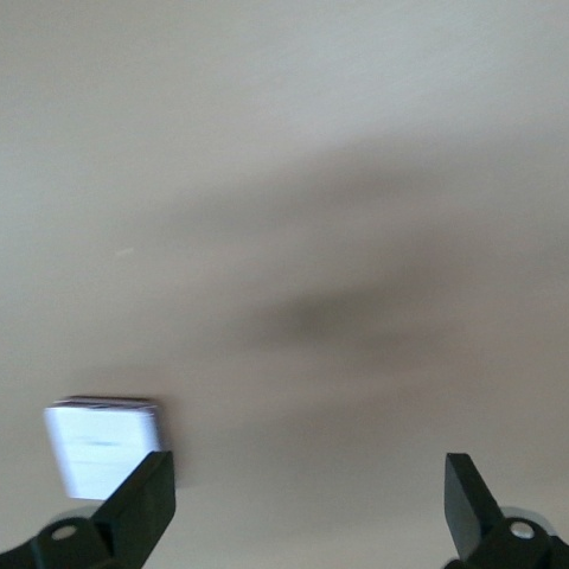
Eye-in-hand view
Input: Estimate the camera's range to the phone. [cm] Leave out the unit.
Output: 33.4
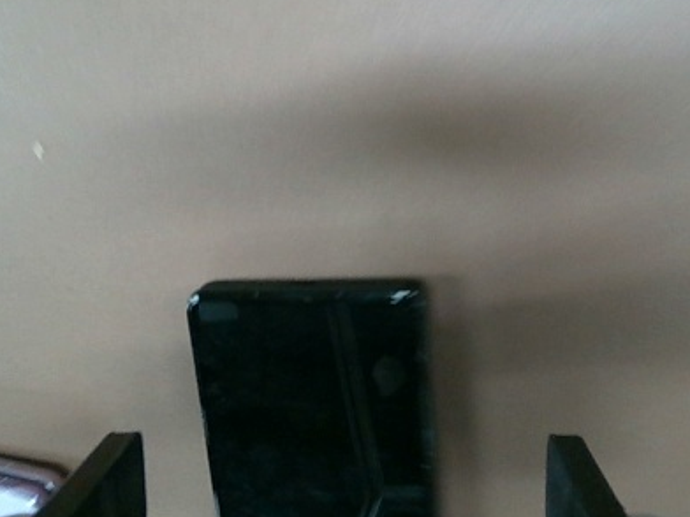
Input: Estimate the camera's range to the phone located at (310, 368). [cm] Leave out the unit.
Output: 19.7
